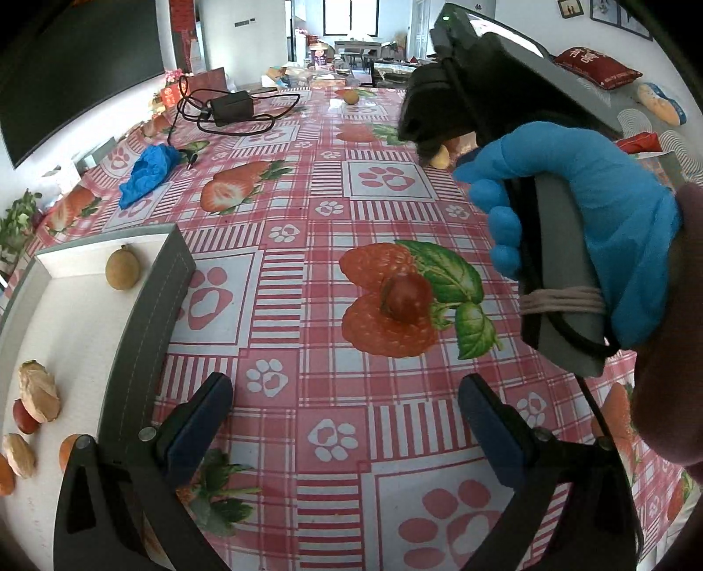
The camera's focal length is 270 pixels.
If I'm looking through this camera, how far away is the grey-walled tray seen at (145, 316), in centimeters? Use a full sentence.
The grey-walled tray seen at (145, 316) sits 10.0 cm from the camera.

Out of pixel (483, 392) and the dark red fruit seen at (404, 299), which is closer in? Use a full sentence.
Between the dark red fruit seen at (404, 299) and pixel (483, 392), the nearer to the camera turns out to be pixel (483, 392).

How far into the scene is the brown round fruit seen at (123, 272), counting from the camera, in centimeters? Use a full sentence.
The brown round fruit seen at (123, 272) has a depth from the camera of 12.7 cm.

